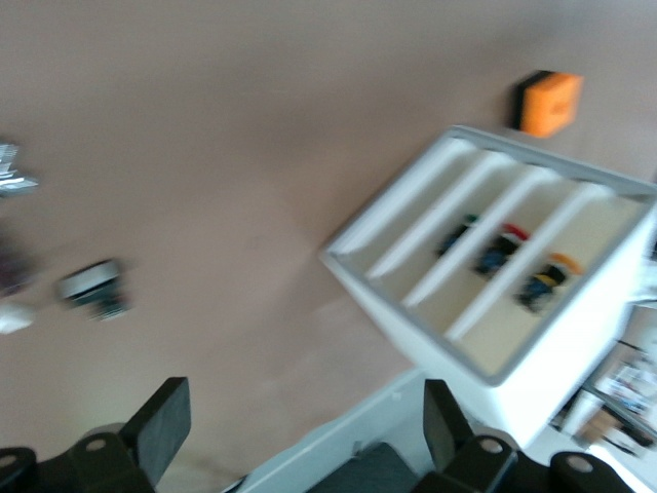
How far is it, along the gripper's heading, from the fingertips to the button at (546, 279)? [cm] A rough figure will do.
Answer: 32
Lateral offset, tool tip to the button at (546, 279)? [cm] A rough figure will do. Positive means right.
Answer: 27
